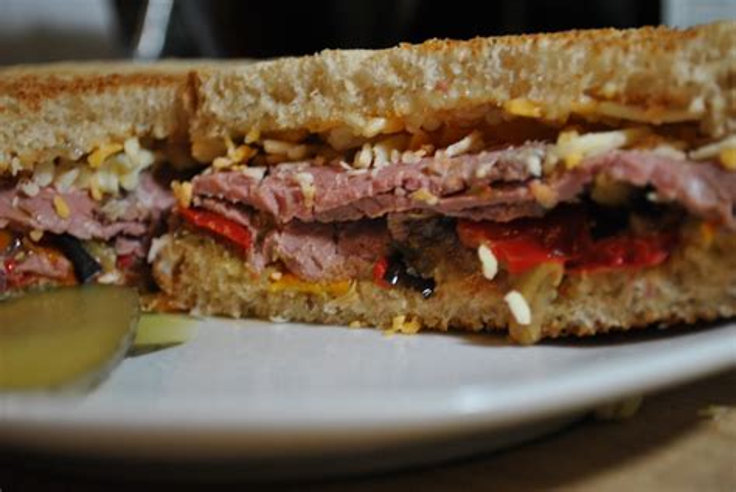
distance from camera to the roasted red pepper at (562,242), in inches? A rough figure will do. About 9 inches.
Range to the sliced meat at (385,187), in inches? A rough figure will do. About 9 inches.
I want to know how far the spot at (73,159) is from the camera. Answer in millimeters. About 262 millimeters.
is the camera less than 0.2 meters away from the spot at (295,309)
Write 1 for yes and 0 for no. 0
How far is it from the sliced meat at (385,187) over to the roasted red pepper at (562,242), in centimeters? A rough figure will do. About 3 centimeters.
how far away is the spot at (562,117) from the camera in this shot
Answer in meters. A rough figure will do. About 0.22 meters.
